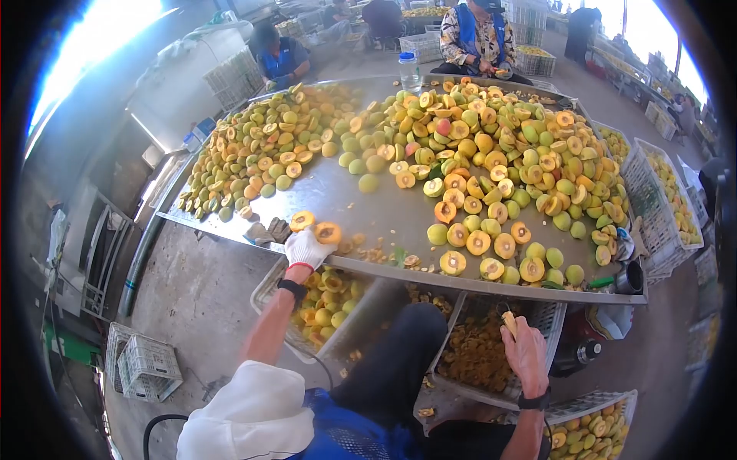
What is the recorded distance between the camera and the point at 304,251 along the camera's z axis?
51.6 cm

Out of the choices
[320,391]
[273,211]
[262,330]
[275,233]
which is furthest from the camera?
[273,211]

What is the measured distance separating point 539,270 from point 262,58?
7.709 ft

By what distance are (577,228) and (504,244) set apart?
28.6 centimetres

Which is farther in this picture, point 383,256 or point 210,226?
point 210,226

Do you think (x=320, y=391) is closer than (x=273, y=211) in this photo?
Yes

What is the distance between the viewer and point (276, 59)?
1.380m

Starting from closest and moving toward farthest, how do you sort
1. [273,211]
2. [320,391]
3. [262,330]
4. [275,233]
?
[262,330], [320,391], [275,233], [273,211]

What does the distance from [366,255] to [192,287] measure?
134.6 centimetres

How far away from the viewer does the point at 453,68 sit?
1143 mm

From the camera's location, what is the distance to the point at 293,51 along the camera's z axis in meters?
1.302

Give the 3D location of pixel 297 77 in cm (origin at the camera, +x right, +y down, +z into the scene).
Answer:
(-58.8, -116.3, 142.8)

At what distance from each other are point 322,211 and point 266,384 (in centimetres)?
55.8

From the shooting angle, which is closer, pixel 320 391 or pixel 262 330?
pixel 262 330

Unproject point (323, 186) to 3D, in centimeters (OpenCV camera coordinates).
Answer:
(-18.1, -15.8, 79.9)

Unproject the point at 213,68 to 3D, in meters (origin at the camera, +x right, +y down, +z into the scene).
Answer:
(-1.535, -1.554, 1.427)

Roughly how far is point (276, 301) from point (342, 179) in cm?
49.7

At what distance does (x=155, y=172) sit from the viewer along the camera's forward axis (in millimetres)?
2510

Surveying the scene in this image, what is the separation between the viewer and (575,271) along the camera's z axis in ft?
1.553

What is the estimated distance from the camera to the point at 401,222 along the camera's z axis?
0.664 meters

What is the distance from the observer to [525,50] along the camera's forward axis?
1.991 metres

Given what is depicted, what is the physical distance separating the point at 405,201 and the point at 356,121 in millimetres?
423

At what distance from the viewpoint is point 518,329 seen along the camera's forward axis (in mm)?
364
